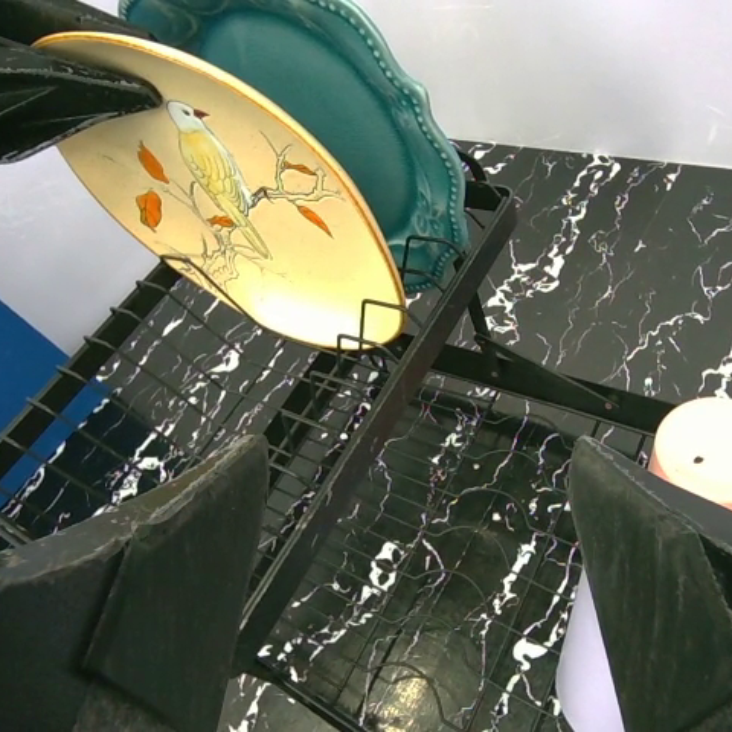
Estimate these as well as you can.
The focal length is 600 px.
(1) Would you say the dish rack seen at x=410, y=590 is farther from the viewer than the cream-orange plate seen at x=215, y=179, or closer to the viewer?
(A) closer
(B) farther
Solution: B
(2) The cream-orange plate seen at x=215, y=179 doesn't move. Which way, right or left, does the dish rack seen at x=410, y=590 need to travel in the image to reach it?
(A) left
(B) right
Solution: A
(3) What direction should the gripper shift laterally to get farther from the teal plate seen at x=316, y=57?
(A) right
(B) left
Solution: A
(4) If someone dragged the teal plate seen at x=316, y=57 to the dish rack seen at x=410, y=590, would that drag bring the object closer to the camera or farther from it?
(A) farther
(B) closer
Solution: A
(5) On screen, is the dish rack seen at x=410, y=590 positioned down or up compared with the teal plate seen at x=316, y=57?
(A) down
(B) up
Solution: A
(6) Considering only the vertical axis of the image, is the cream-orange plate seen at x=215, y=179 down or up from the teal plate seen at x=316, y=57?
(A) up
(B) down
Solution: B
